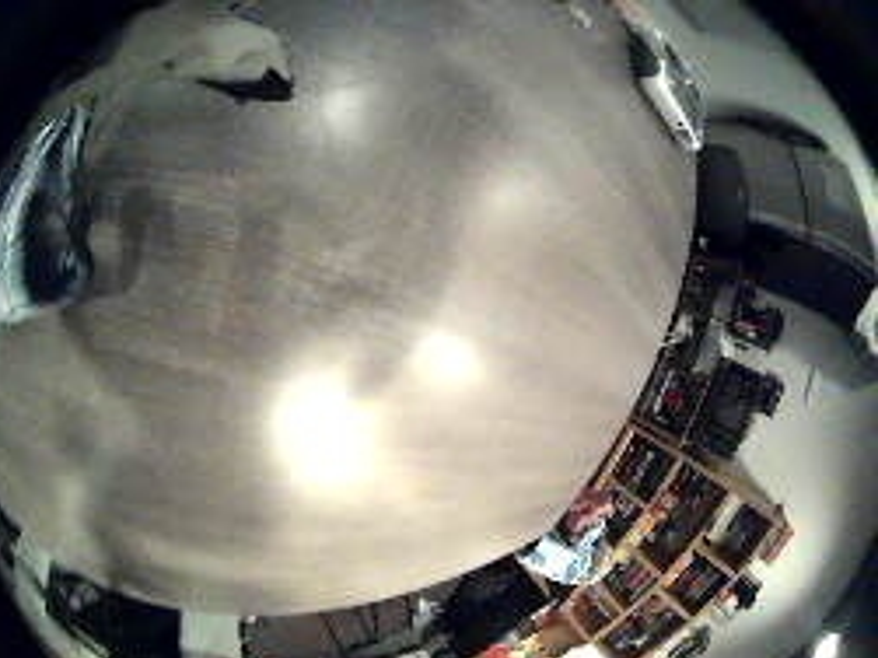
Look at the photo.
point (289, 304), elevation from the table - 0.0 cm
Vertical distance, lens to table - 14.3 cm
